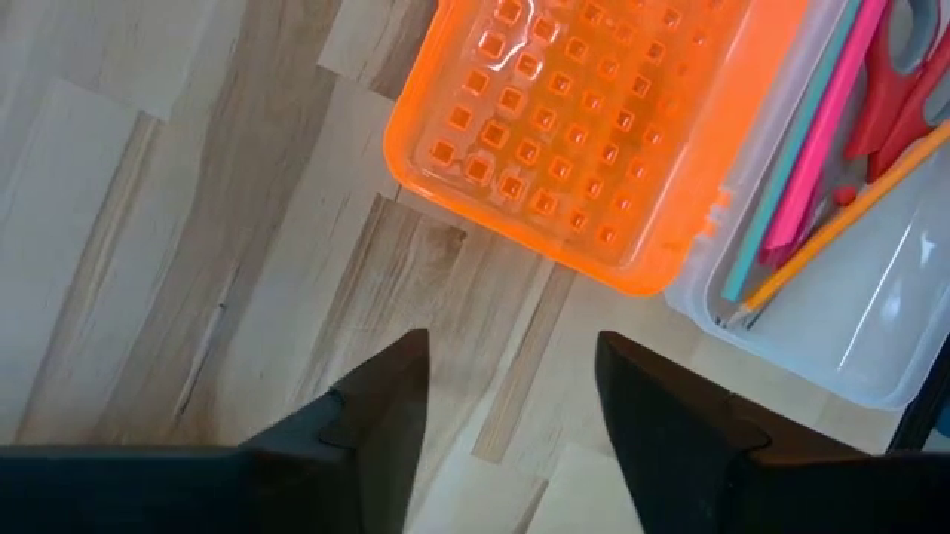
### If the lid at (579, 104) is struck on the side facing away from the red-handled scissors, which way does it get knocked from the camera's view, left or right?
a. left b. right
b

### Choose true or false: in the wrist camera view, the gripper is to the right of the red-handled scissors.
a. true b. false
b

